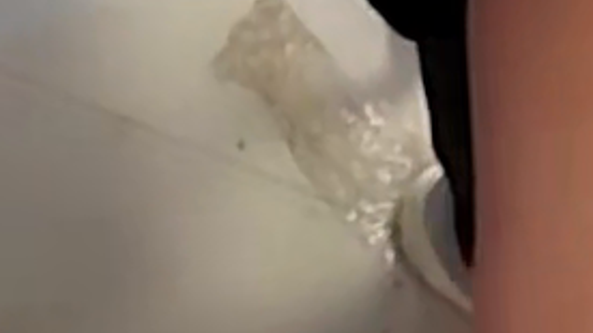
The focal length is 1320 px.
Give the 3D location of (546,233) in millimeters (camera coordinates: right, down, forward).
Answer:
(71, 19, 372)

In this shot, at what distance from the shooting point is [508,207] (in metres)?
0.382

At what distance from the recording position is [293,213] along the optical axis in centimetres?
94.7

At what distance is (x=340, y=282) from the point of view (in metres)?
0.928

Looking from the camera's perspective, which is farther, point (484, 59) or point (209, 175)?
point (209, 175)

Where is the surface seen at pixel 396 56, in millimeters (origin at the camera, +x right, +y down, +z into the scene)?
(74, -81, 973)

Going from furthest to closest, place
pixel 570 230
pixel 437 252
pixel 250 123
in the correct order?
pixel 250 123
pixel 437 252
pixel 570 230

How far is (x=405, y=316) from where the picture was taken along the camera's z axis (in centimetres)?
91.0

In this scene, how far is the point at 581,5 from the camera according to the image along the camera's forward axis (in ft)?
1.184

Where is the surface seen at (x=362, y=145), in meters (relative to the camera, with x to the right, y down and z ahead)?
(0.047, -0.015, 0.942)

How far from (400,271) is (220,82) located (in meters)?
0.196

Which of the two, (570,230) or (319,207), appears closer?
(570,230)

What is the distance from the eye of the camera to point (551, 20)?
366 millimetres

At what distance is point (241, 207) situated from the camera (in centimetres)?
95.2

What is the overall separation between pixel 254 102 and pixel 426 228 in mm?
169

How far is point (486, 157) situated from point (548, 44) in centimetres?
4.2

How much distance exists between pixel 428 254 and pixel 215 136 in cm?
18.6

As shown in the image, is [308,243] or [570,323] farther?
[308,243]

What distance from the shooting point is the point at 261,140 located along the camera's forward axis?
0.962m

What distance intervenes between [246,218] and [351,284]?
91mm

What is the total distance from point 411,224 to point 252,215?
0.120 metres

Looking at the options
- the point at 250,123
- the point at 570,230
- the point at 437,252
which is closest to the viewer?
the point at 570,230

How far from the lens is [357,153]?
942 mm
